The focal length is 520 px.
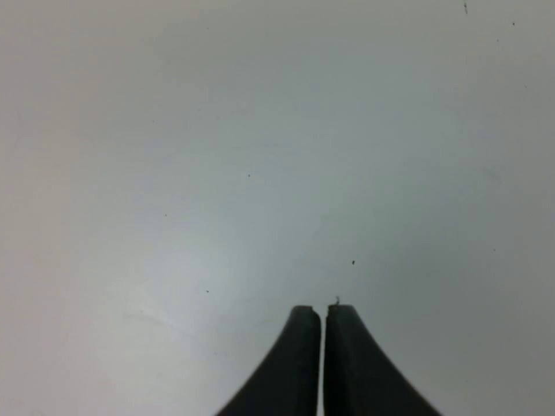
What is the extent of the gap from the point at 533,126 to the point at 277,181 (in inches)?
4.61

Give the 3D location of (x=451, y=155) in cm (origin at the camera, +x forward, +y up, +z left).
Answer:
(22.5, 2.3, -7.6)

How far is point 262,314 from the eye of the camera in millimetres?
215

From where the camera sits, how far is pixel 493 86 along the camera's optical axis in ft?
0.749

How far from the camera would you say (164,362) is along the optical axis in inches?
8.35

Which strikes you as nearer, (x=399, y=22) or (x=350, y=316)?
(x=350, y=316)

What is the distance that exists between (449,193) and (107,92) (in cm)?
15.1

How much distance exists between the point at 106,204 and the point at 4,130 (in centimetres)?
5.0

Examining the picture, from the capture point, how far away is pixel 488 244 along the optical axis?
222 mm

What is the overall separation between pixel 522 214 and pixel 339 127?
89mm

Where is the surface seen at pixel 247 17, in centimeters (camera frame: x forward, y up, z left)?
(22.8, 8.2, 1.3)

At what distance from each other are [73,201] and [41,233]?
0.018 m

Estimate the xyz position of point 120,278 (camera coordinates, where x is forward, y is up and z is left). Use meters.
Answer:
(0.215, -0.028, 0.063)

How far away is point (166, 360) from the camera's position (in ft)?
0.696

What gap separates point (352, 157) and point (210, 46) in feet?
0.253

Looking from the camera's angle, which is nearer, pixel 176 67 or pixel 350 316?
pixel 350 316

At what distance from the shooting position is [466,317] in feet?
0.715

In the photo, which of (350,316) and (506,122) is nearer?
(350,316)

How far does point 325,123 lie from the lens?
0.736 ft

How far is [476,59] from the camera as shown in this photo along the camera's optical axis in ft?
0.752

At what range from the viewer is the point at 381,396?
77 millimetres
